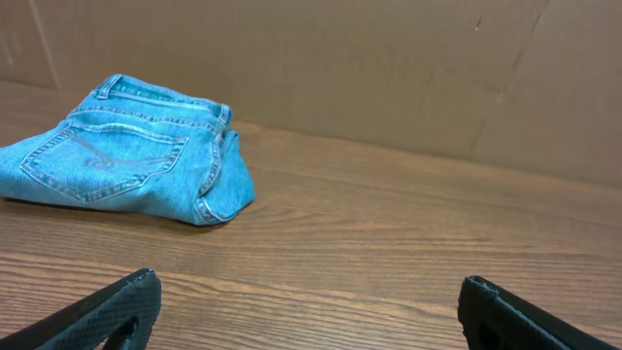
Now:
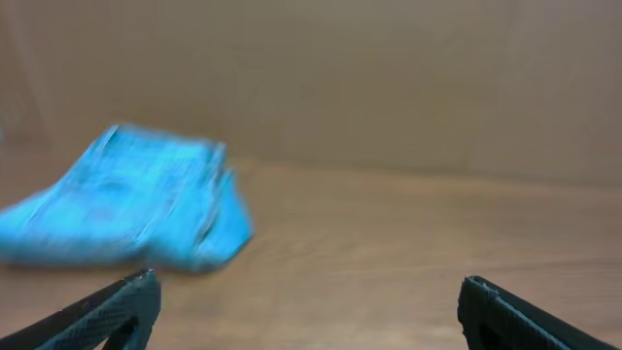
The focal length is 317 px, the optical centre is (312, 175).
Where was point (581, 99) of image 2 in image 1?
[599, 96]
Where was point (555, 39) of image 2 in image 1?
[584, 29]
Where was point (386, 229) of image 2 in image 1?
[388, 205]
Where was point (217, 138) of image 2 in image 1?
[220, 101]
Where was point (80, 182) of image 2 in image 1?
[82, 125]
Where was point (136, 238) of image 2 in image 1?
[139, 185]
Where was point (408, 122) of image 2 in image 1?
[421, 101]
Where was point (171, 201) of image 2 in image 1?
[175, 154]
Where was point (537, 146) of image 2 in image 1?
[546, 140]
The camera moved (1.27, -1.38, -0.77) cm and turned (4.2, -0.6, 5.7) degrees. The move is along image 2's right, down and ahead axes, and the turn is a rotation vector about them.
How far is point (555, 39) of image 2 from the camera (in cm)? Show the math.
Same point in image 1: (584, 29)
Lens distortion: small
Corrected for the turn = (584, 29) rotated by (-4.2, 0.6, -5.7) degrees = (566, 30)
Parallax in x = 566 - 555 = 11 px
Pixels from centre = 566 - 312 = 254 px
Depth = (focal length * move right - pixels from centre * move ahead) / parallax = (317 * 1.27 - 254 * (-0.77)) / 11 = (402.59 - (-195.58)) / 11 = 598.17 / 11 = 54.4 cm
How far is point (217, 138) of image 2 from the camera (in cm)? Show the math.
Same point in image 1: (220, 101)
Lens distortion: small
Corrected for the turn = (220, 101) rotated by (-4.2, 0.6, -5.7) degrees = (219, 134)
Parallax in y = 134 - 138 = -4 px, too small to triangulate
Depth ~ 60.9 cm
